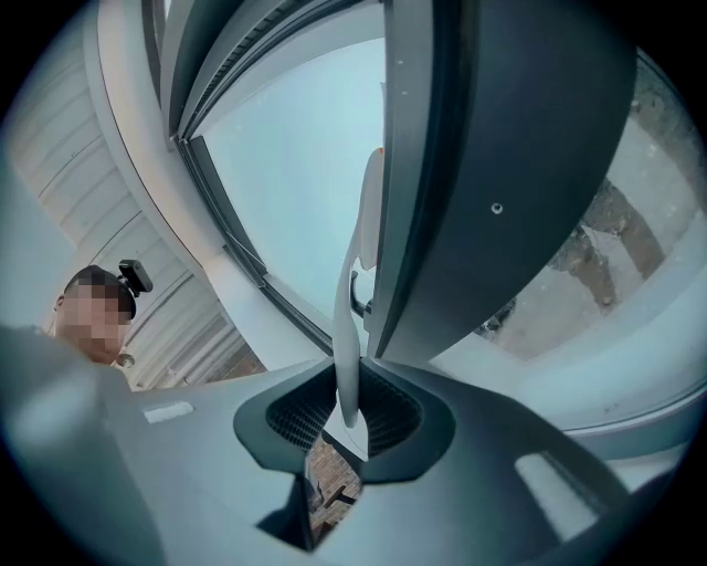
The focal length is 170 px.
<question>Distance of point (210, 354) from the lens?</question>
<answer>140.6 cm</answer>
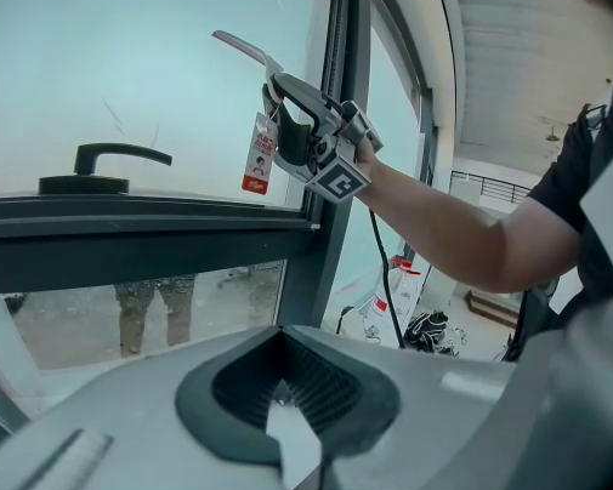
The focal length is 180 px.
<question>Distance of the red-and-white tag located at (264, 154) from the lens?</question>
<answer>21.4 cm</answer>
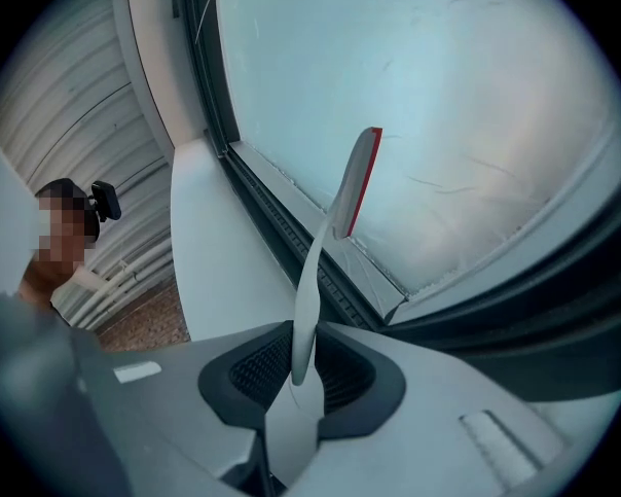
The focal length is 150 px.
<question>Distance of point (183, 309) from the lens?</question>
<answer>27.0 cm</answer>
